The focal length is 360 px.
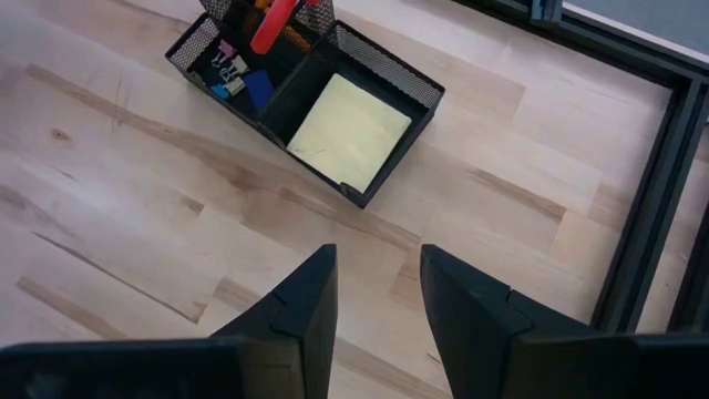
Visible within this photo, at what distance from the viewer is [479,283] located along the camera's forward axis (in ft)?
0.26

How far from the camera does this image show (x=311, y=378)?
0.212 feet

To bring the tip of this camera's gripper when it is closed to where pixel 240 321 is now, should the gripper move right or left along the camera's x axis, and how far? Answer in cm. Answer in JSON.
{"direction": "left", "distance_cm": 3.0}

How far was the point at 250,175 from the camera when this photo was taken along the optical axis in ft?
1.03

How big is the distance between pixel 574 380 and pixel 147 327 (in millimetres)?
327

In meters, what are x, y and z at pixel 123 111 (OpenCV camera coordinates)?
(-0.211, -0.079, 0.330)

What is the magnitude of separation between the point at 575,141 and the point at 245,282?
0.31 metres

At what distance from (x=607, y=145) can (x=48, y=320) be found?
49.6 cm

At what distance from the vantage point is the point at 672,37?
0.32 m

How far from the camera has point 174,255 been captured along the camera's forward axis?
11.96 inches

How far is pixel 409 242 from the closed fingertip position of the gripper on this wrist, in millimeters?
195

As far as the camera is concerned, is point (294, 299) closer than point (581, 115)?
Yes

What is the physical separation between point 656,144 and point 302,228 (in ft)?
1.01

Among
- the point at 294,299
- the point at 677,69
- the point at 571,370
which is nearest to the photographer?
the point at 571,370

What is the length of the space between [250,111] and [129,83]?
12.4 cm

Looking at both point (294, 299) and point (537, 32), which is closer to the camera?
point (294, 299)

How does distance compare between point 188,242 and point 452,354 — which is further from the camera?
point 188,242

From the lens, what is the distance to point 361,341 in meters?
0.29

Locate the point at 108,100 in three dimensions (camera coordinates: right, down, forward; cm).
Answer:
(-22.8, -9.0, 33.2)

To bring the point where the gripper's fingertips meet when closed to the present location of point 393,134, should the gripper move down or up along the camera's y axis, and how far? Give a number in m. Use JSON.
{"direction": "up", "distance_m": 0.072}

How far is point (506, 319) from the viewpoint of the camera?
0.06 meters

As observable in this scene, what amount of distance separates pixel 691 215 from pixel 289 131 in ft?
1.12

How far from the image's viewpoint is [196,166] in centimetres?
31.8

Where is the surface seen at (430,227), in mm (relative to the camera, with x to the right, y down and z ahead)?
(65, 25, 302)

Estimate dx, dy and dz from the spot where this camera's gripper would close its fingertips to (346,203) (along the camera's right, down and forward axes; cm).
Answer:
(-1.6, -1.4, 19.8)

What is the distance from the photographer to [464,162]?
311mm

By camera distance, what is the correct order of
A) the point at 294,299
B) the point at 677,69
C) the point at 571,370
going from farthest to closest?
the point at 677,69 → the point at 294,299 → the point at 571,370
